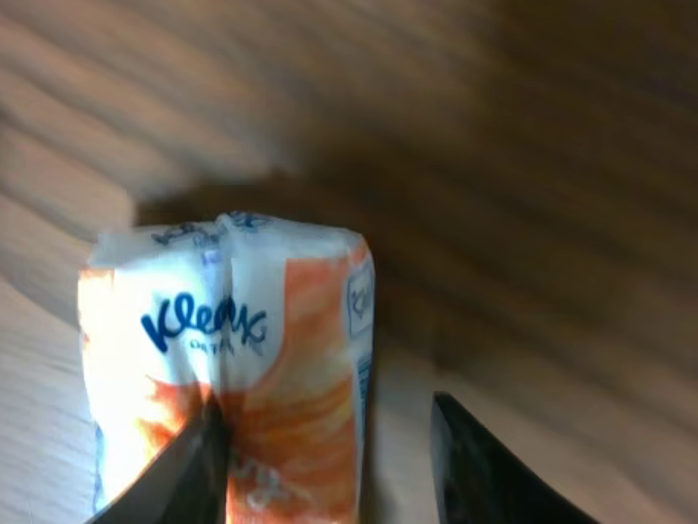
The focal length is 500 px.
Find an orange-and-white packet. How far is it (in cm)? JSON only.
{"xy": [225, 303], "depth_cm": 8.0}
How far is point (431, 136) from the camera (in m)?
0.099
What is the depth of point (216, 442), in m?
0.085
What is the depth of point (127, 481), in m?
0.087
